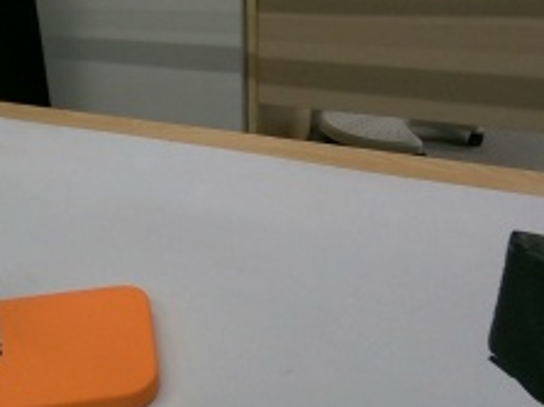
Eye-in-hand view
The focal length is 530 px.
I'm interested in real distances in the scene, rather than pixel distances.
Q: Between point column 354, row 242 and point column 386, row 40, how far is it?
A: approx. 1191 millimeters
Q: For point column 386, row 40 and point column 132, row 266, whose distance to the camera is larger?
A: point column 386, row 40
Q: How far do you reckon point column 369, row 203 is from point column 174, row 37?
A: approx. 1338 millimeters
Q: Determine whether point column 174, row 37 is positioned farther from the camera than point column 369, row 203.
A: yes
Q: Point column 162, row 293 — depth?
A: approx. 278 millimeters
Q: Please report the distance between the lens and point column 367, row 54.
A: approx. 1443 millimeters
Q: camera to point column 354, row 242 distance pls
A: approx. 328 millimeters
